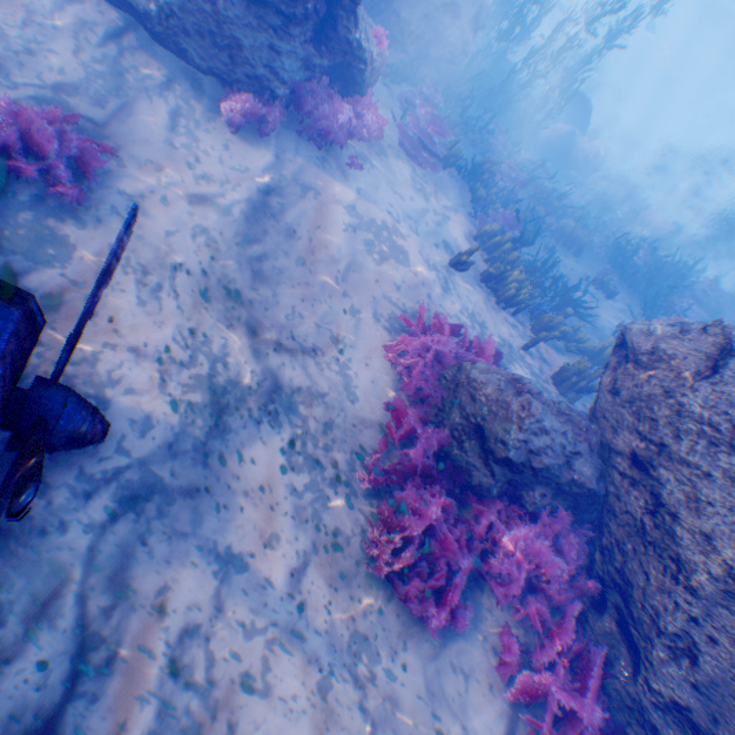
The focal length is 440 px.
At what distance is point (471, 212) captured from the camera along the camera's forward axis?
37.3 feet

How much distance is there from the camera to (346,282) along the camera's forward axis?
6.91 m

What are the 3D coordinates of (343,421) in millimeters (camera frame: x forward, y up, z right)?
(5673, -678, -326)

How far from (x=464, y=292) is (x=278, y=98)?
4911 mm

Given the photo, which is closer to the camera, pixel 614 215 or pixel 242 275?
pixel 242 275

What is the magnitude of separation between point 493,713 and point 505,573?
131 cm

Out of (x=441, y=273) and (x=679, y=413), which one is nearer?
(x=679, y=413)

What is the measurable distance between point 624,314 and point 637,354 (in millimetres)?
8338

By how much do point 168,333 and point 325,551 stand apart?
2951 mm

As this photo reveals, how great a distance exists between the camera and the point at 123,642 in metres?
3.37

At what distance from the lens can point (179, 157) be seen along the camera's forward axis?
20.6 feet

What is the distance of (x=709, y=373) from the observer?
4958 millimetres

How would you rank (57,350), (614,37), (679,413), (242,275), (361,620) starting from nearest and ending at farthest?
(57,350), (361,620), (679,413), (242,275), (614,37)

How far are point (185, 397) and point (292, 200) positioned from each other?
3.99m

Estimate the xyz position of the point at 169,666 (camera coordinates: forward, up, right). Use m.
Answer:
(3.49, -2.32, -1.55)

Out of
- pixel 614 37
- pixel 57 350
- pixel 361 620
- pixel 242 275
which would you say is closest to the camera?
pixel 57 350

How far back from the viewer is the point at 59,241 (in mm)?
4627

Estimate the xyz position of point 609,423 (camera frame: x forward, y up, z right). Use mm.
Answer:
(5718, -669, 2978)

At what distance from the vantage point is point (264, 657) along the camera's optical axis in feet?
12.9

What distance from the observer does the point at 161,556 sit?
383 cm

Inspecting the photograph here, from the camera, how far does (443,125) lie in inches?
403

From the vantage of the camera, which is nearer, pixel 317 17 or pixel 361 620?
pixel 361 620

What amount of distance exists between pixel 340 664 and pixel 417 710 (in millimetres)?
892
